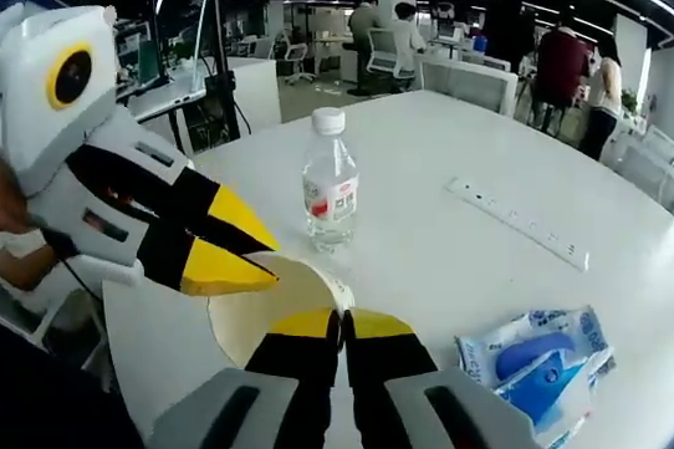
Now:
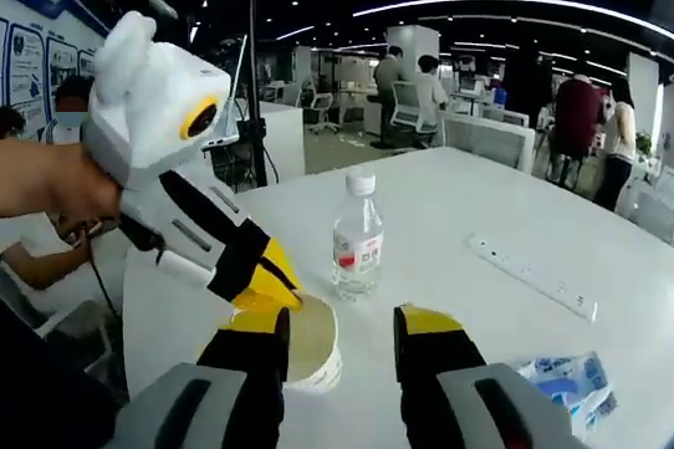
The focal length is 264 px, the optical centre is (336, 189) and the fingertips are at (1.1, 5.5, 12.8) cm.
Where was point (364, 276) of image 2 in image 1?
[340, 225]
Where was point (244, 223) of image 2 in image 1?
[180, 177]
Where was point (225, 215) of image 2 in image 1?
[154, 175]
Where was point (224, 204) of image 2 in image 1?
[153, 161]
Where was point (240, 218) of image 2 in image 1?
[175, 172]
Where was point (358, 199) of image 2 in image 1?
[327, 140]
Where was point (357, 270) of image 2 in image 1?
[331, 218]
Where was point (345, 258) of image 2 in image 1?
[317, 205]
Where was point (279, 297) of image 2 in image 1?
[234, 278]
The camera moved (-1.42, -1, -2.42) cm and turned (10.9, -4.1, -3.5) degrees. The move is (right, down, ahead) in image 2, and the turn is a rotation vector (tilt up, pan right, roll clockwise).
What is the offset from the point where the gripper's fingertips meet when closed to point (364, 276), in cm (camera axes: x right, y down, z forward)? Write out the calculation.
Match in image 1: (340, 225)
Lens distortion: small
Corrected for the turn = (340, 225) rotated by (-10.9, 4.1, 3.5) degrees = (356, 279)
Disparity in x = 356 - 364 = -8 px, too small to triangulate
Estimated depth ≈ 31.5 cm
Right of the camera ≈ 3.6 cm
Down from the camera ≈ 10.9 cm
From the fingertips = (right, down, depth) - fingertips = (3.6, 10.9, 31.5) - (1.1, 5.5, 12.8) = (2.5, 5.4, 18.7) cm
Between the fingers? no
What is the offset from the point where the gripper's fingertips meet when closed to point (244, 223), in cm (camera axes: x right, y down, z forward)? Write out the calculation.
Match in image 1: (180, 177)
Lens distortion: too large to triangulate
Estimated depth ≈ 16.9 cm
Right of the camera ≈ -6.2 cm
Down from the camera ≈ 2.3 cm
From the fingertips = (right, down, depth) - fingertips = (-6.2, 2.3, 16.9) - (1.1, 5.5, 12.8) = (-7.3, -3.2, 4.1) cm
Between the fingers? no
